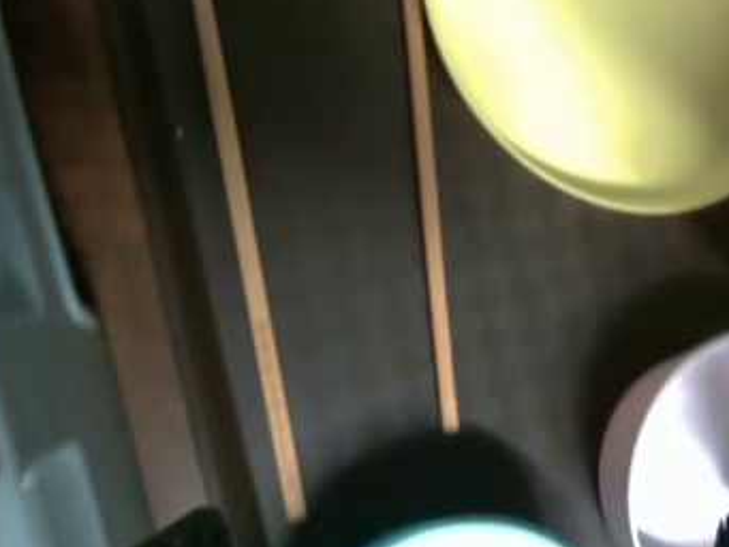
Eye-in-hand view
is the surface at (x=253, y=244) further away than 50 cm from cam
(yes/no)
No
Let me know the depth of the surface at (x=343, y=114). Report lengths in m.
0.270 m
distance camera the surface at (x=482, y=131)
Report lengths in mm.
279 mm
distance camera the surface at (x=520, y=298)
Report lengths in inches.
10.9 in
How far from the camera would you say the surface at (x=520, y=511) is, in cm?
26.8 cm
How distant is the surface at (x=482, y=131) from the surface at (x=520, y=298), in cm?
6.9 cm
